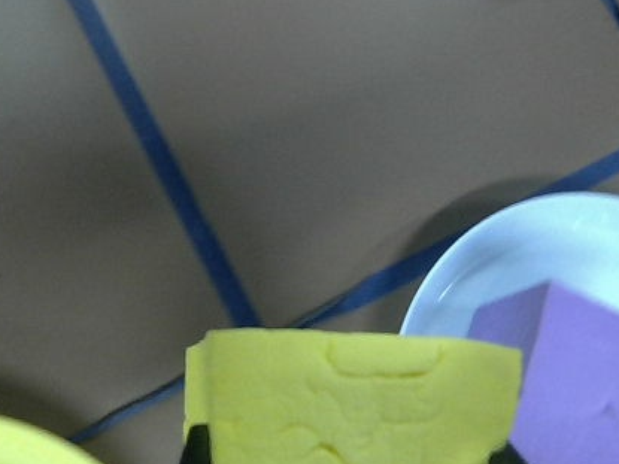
**Question:** I need the depth offset of the purple block at (586, 382) relative to the yellow foam block at (348, 427), please. I need it in m. Roughly is fine. Digits only.
**Answer:** 0.10

